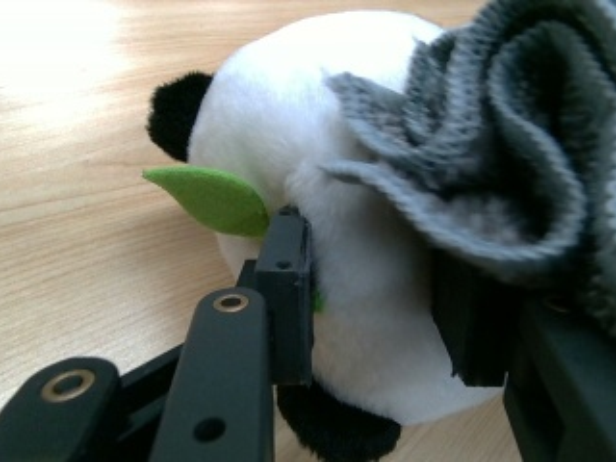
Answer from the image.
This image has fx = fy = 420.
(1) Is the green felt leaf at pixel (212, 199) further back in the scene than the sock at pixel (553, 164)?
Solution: Yes
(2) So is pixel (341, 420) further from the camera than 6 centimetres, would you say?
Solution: Yes
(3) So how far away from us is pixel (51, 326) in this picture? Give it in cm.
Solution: 14.6
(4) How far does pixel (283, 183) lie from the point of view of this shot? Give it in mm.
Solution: 101
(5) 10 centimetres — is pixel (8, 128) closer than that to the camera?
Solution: No
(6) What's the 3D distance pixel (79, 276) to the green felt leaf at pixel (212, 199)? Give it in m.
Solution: 0.078
